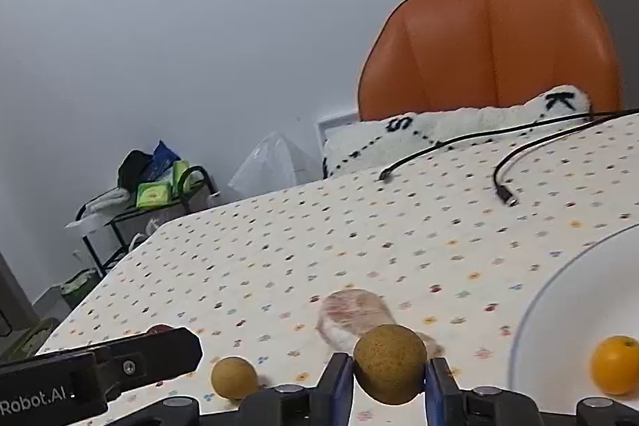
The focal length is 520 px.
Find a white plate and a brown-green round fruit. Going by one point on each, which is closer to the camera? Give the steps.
White plate: at (636, 284), depth ~ 23.4 cm
Brown-green round fruit: at (391, 356), depth ~ 13.1 cm
Depths: 13.1 < 23.4
Closer to the camera: brown-green round fruit
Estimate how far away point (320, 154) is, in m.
1.835
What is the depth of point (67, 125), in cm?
191.2
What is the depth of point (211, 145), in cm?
189.5
